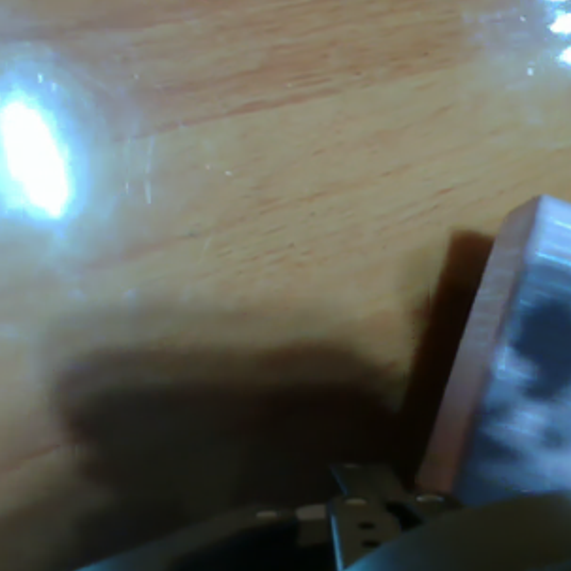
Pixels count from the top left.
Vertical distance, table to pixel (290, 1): 0.0 inches
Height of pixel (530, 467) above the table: 3.2 inches
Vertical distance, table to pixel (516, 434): 3.1 inches
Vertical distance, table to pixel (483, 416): 3.1 inches
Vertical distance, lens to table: 10.3 inches
